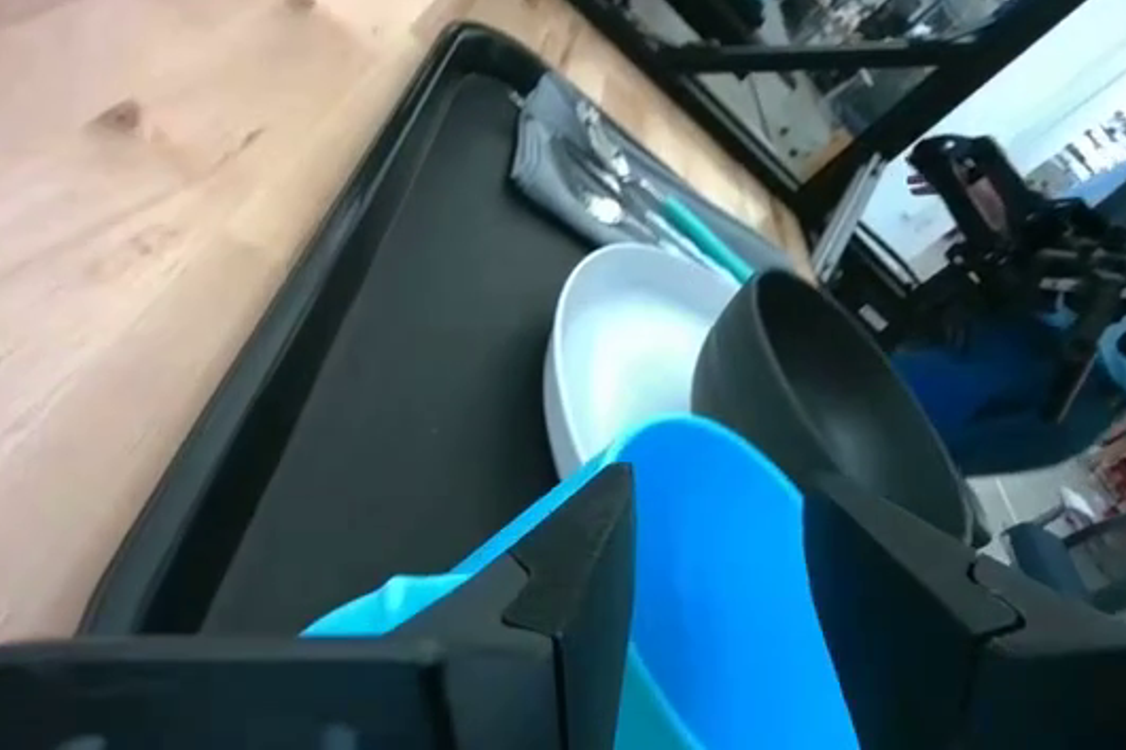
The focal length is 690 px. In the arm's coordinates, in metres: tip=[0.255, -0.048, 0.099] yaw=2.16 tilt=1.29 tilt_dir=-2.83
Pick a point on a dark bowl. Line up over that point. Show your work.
Dark bowl: pixel (857, 435)
Spot straight below the gripper: (392, 697)
Error right in the picture ≈ 0.207 m
Error up in the picture ≈ 0.191 m
Picture right, in the arm's axes = (cos(yaw), sin(yaw)) = (cos(2.16), sin(2.16)) = (-0.556, 0.831)
Picture up, in the arm's axes = (-sin(yaw), cos(yaw)) = (-0.831, -0.556)
Move = error right × picture right + error up × picture up = 0.207 × (-0.556, 0.831) + 0.191 × (-0.831, -0.556) = (-0.274, 0.066) m
Goal = tip + move = (0.255, -0.048) + (-0.274, 0.066) = (-0.019, 0.018) m
Distance to move = √((-0.274)² + 0.066²) = 0.282 m
Lined up before moving (within 0.02 m)? 0.282 ≥ 0.02, so no
